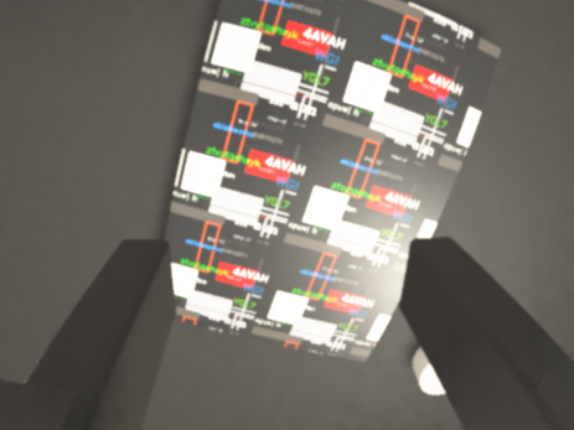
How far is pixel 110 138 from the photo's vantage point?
0.207 meters

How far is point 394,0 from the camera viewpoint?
0.174 meters

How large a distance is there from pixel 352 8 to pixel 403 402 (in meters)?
0.294

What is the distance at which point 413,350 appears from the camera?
27.4 centimetres

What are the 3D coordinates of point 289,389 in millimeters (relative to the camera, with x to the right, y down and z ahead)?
(4, 135, 284)

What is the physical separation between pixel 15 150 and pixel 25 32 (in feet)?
0.247

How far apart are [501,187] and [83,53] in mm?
265

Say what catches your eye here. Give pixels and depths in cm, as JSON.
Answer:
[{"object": "book", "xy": [319, 161], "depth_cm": 20.5}]

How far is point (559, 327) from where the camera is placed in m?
0.279

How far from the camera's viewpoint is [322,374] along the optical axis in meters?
0.279

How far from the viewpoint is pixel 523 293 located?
10.26 inches

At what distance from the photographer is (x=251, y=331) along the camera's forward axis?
24.6cm

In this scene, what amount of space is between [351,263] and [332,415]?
15.6 centimetres

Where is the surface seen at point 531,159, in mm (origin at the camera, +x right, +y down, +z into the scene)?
(159, -35, 221)

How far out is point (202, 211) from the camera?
213mm
